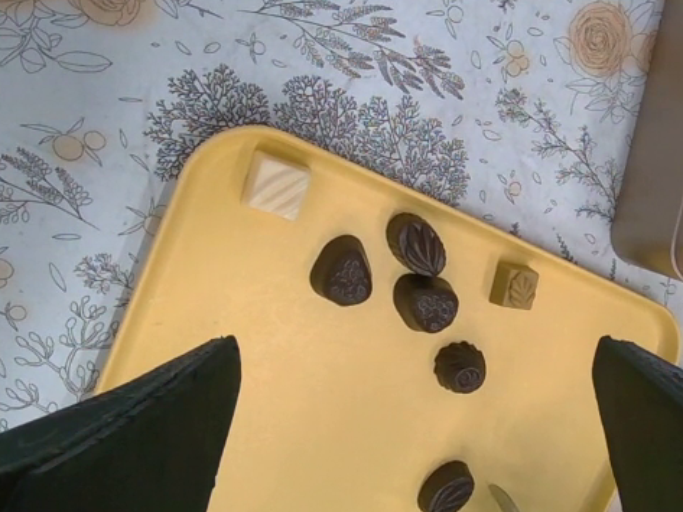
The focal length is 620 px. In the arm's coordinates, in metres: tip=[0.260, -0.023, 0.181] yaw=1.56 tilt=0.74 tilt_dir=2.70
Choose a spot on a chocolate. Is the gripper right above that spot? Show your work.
Chocolate: at (338, 270)
Spot straight below the gripper: (304, 246)
Gap right in the picture ≈ 0.014 m
Gap up in the picture ≈ -0.011 m
Picture right, in the arm's axes = (cos(yaw), sin(yaw)) = (cos(1.56), sin(1.56)) = (0.011, 1.000)
Picture up, in the arm's axes = (-sin(yaw), cos(yaw)) = (-1.000, 0.011)
Move = gap right × picture right + gap up × picture up = 0.014 × (0.011, 1.000) + (-0.011) × (-1.000, 0.011) = (0.011, 0.014) m
Target = tip + move = (0.260, -0.023) + (0.011, 0.014) = (0.271, -0.009) m
Length of the move = √(0.011² + 0.014²) = 0.018 m
Lined up (within 0.02 m)? 0.018 < 0.02, so yes
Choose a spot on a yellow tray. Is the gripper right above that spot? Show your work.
Yellow tray: at (351, 424)
Spot straight below the gripper: (304, 246)
Gap right in the picture ≈ 0.022 m
Gap up in the picture ≈ -0.099 m
Picture right, in the arm's axes = (cos(yaw), sin(yaw)) = (cos(1.56), sin(1.56)) = (0.011, 1.000)
Picture up, in the arm's axes = (-sin(yaw), cos(yaw)) = (-1.000, 0.011)
Move = gap right × picture right + gap up × picture up = 0.022 × (0.011, 1.000) + (-0.099) × (-1.000, 0.011) = (0.099, 0.021) m
Target = tip + move = (0.260, -0.023) + (0.099, 0.021) = (0.359, -0.002) m
Length of the move = √(0.099² + 0.021²) = 0.101 m
Lined up (within 0.02 m)? 0.101 ≥ 0.02, so no
